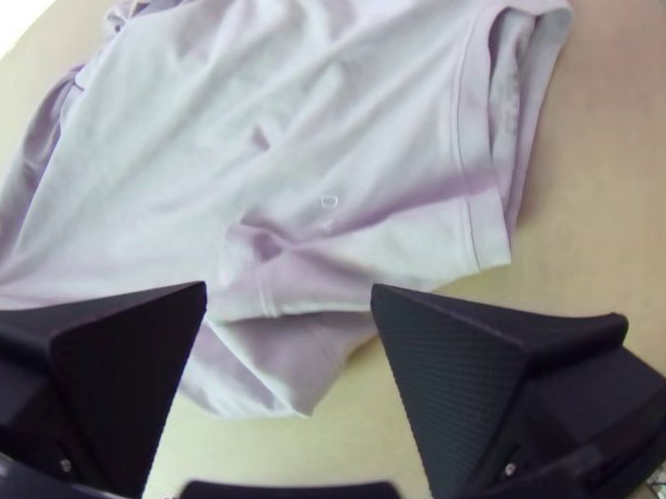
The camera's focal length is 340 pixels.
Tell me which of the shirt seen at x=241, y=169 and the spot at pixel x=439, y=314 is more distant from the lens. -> the shirt seen at x=241, y=169
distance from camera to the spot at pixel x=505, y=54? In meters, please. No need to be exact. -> ~0.18 m
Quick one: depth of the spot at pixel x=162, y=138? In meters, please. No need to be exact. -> ~0.23 m
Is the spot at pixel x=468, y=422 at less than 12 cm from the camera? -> yep
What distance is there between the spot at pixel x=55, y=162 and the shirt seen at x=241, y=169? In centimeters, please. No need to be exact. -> ~19 cm
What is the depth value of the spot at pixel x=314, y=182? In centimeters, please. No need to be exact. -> ~22 cm
